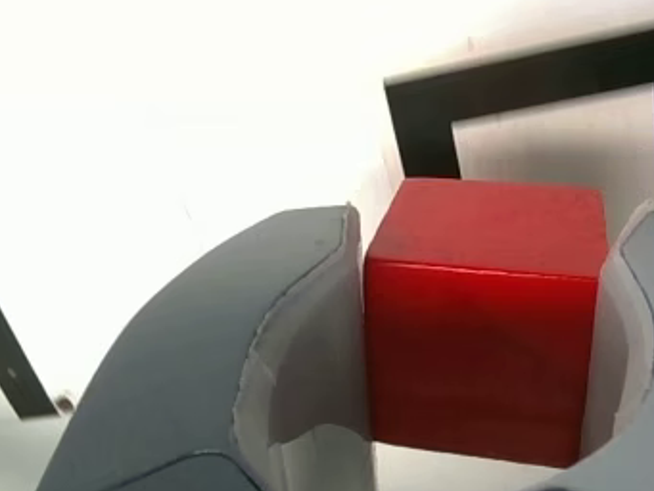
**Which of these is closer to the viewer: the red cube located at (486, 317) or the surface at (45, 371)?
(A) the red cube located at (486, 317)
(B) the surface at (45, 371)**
A

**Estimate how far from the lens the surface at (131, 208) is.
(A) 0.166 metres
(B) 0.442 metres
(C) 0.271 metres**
C

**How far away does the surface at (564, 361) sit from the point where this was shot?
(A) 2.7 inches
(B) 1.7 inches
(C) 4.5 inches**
C

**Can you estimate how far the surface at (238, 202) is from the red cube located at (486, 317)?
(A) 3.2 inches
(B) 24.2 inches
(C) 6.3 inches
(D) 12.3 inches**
C

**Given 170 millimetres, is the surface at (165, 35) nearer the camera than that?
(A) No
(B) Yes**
A

